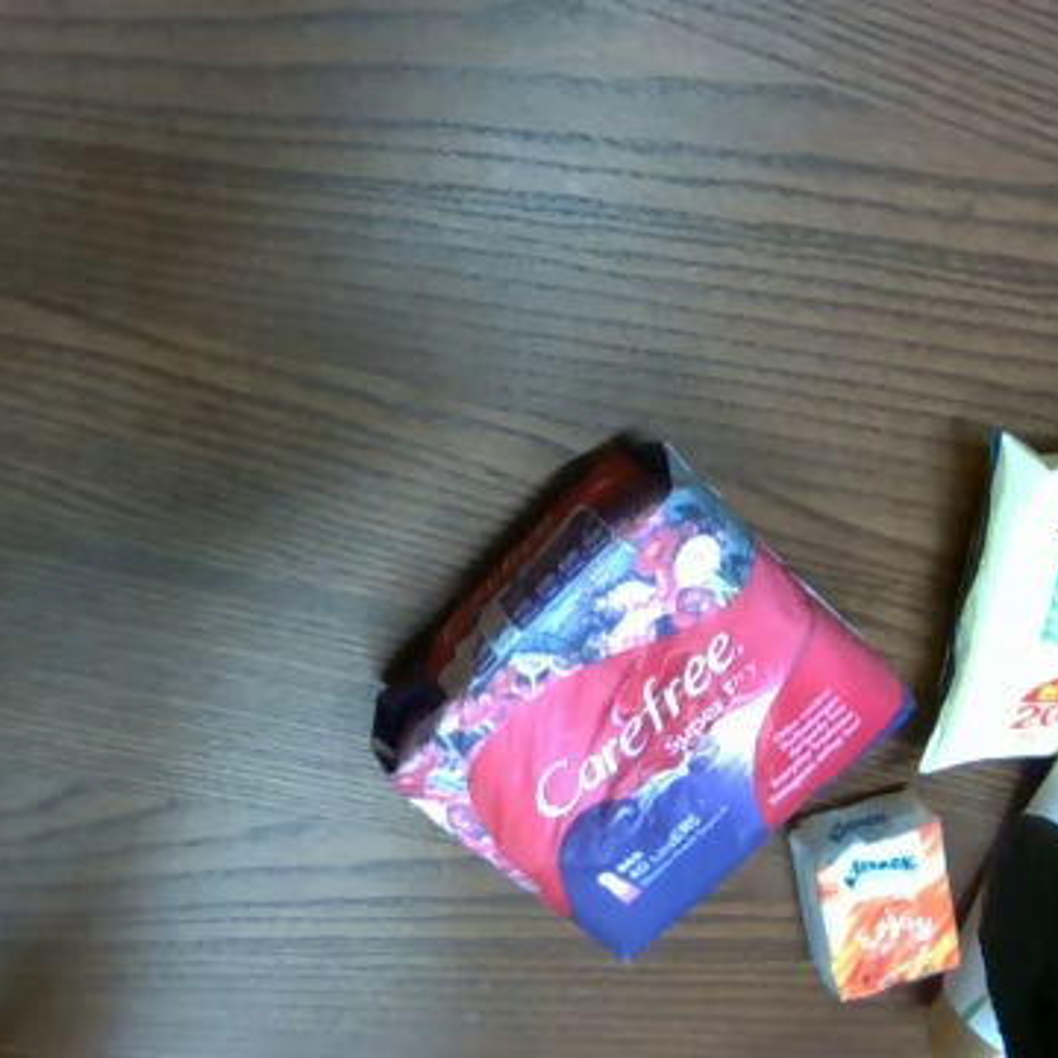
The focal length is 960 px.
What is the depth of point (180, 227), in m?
0.276
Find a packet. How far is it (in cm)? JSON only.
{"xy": [642, 692], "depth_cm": 27.6}
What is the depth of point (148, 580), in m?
0.311
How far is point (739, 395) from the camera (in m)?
0.313
